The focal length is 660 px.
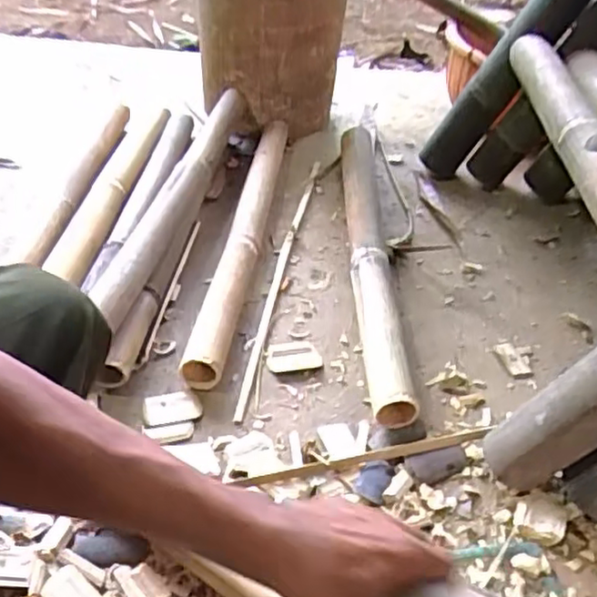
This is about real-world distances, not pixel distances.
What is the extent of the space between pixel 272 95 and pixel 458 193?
0.367 meters

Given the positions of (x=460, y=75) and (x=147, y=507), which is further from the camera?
(x=460, y=75)

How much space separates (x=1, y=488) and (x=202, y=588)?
0.984 feet

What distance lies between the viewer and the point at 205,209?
1.073 metres

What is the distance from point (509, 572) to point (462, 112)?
745mm

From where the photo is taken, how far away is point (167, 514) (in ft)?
1.234

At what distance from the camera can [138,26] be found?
7.013ft

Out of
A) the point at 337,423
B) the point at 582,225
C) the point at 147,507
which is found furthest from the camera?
the point at 582,225

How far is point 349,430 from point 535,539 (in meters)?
0.213

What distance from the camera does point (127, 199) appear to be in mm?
1001

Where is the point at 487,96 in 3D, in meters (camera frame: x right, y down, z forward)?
(0.293, -0.317, 1.095)

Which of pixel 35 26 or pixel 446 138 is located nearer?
pixel 446 138

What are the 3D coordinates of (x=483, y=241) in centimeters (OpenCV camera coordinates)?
(27.3, -8.3, 102.4)

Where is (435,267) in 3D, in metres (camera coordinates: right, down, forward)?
(0.193, -0.043, 0.972)

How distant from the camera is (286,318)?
0.883m

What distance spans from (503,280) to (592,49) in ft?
1.179

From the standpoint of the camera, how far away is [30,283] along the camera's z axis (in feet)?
1.570

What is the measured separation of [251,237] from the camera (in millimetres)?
938

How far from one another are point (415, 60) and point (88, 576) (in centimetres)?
182.3

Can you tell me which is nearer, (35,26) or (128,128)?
(128,128)

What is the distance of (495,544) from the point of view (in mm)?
655

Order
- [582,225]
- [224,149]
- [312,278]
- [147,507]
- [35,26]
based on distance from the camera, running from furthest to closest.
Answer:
[35,26] > [224,149] > [582,225] > [312,278] > [147,507]

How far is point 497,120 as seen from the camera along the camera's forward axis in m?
1.107
